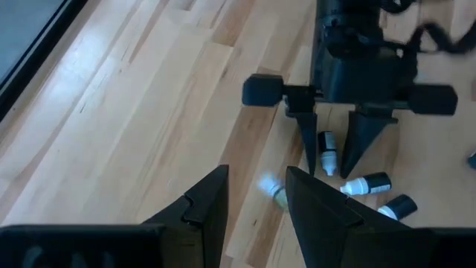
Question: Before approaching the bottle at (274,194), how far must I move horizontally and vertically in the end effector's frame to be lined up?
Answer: right by 2.9 centimetres / down by 9.8 centimetres

